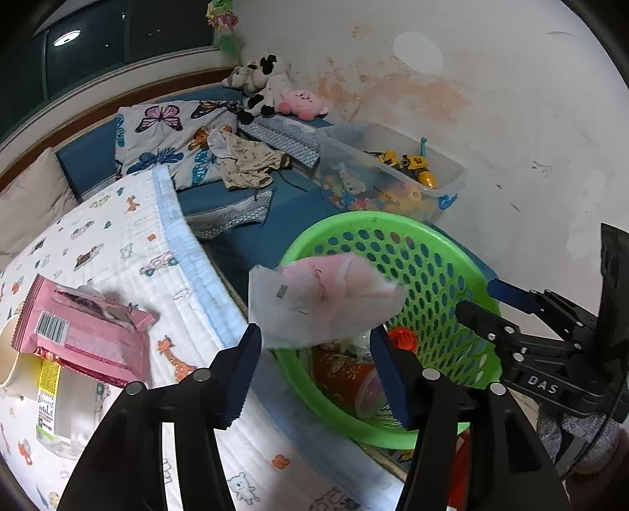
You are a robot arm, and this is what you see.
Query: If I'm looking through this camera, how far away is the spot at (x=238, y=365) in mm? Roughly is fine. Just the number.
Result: 81
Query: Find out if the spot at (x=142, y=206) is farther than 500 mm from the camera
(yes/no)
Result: No.
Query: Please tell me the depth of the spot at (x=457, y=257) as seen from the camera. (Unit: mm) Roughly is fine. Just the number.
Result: 281
